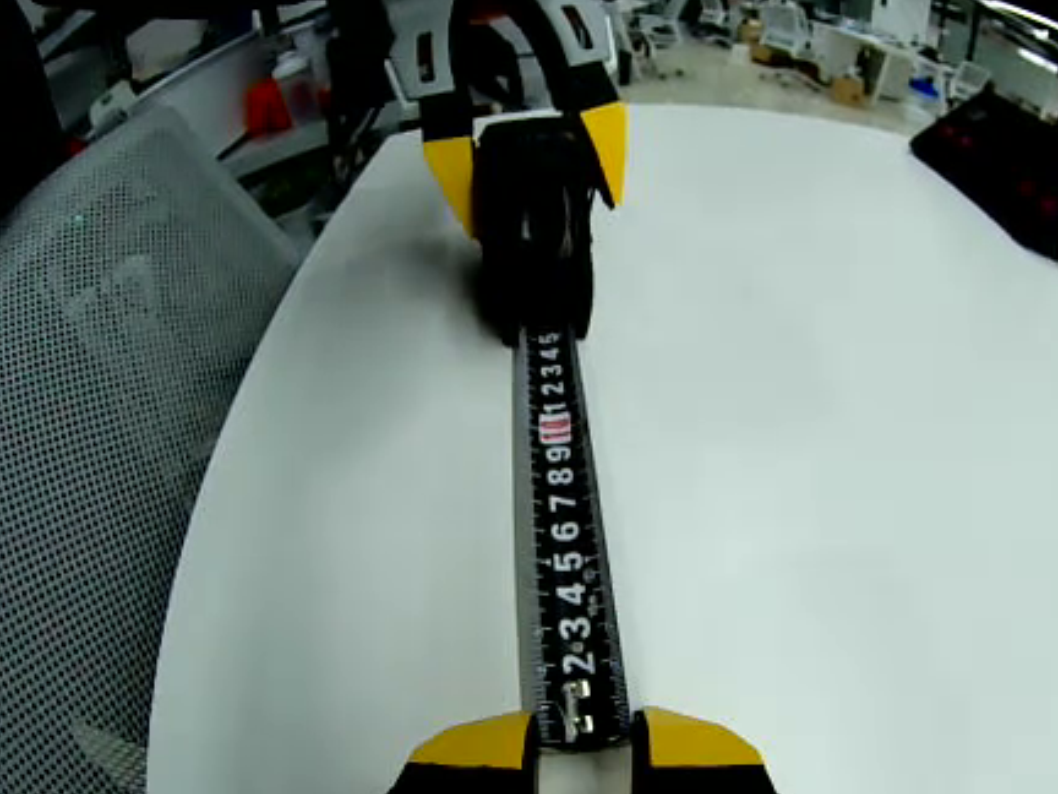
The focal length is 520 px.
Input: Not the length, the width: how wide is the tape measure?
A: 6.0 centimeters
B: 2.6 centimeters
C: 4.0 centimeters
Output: B
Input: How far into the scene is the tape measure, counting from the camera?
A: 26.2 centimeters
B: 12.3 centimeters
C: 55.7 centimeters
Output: B
